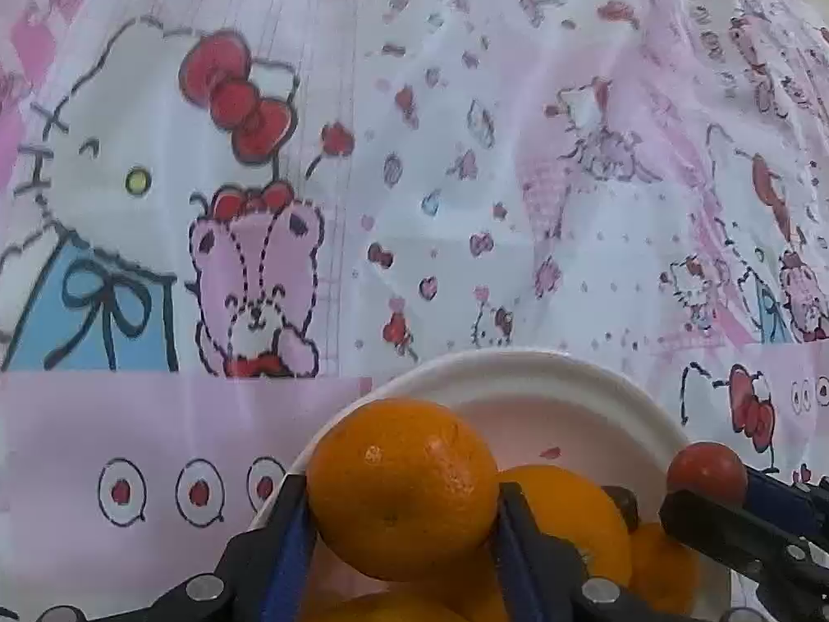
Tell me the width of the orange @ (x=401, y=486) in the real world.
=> 3.9 cm.
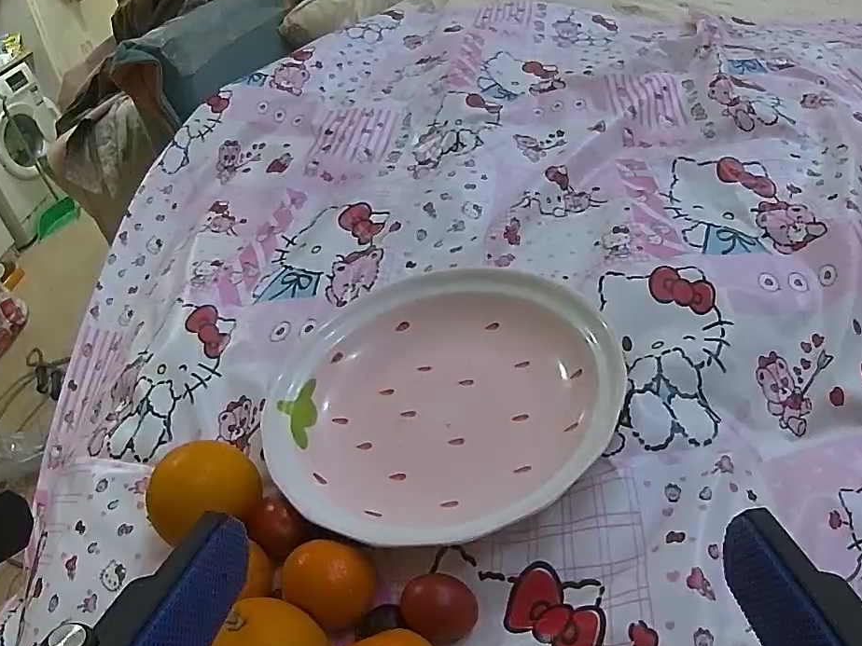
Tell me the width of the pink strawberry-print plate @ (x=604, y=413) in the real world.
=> 19.4 cm.
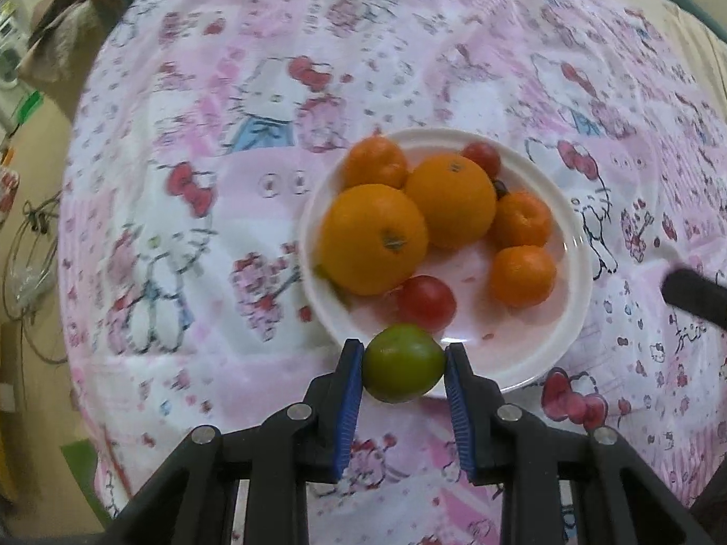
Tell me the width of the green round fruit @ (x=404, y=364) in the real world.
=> 3.2 cm.
